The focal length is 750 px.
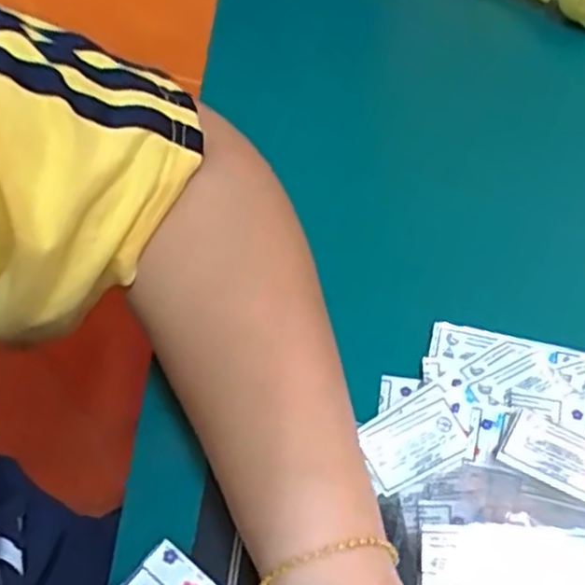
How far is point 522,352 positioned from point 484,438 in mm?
51

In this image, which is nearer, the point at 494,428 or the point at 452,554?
the point at 452,554

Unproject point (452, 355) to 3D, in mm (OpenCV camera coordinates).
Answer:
(77, 30, 354)

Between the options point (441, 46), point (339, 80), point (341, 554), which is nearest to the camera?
point (341, 554)

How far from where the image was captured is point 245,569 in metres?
0.27

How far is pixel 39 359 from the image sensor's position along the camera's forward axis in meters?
0.53

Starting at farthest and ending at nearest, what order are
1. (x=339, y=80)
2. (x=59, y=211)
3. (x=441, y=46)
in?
1. (x=339, y=80)
2. (x=441, y=46)
3. (x=59, y=211)

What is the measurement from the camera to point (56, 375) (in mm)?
565

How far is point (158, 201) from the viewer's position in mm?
314

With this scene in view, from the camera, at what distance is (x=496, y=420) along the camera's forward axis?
12.51 inches

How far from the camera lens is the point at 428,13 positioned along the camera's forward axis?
48.78 inches

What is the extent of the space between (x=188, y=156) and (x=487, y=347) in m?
0.16

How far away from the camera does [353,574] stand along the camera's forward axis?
0.22 meters

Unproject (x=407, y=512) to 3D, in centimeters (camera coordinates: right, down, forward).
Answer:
(4.7, 9.1, 30.1)

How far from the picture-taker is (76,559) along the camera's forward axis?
38.1 cm

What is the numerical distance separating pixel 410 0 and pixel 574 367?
1.11 meters

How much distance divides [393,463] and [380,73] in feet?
4.23

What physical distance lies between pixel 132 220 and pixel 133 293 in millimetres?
35

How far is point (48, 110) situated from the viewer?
0.894 feet

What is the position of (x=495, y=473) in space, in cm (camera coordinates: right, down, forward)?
(8.5, 7.6, 30.2)

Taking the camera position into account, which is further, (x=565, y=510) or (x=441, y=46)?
(x=441, y=46)

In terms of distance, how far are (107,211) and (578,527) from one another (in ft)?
0.72

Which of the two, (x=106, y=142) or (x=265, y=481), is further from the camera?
(x=106, y=142)
